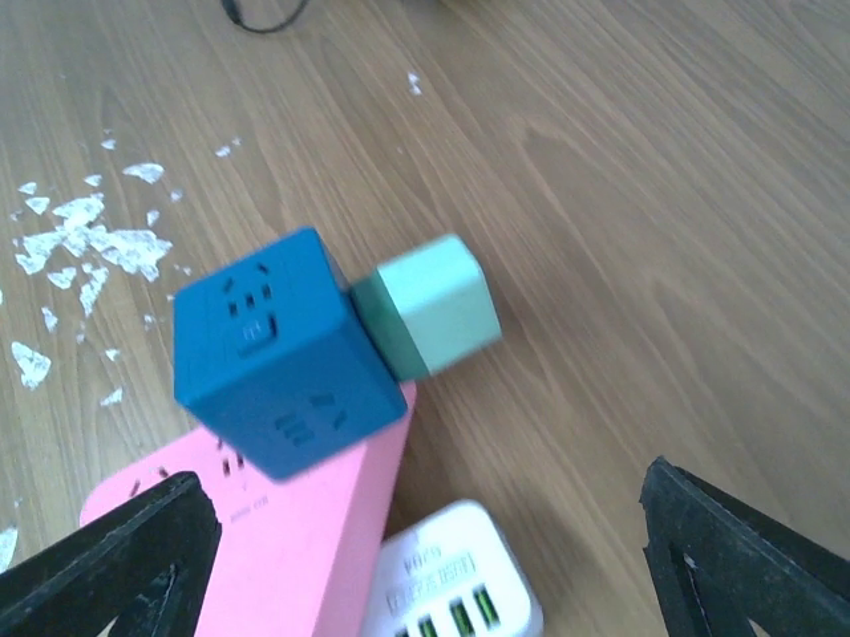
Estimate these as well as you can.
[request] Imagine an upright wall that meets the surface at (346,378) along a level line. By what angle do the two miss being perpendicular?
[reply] 66°
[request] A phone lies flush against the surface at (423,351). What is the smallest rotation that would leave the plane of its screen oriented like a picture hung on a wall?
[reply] 27°
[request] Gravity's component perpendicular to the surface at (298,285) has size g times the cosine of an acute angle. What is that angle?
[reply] 22°
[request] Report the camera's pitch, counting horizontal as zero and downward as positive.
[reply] 68°
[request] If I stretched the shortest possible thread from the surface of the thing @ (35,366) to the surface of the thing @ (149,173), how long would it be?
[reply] 11.6 centimetres
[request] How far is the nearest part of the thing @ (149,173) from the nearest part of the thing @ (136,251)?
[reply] 3.4 centimetres
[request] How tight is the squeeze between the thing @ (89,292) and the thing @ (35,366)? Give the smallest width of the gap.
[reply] 3.0 centimetres
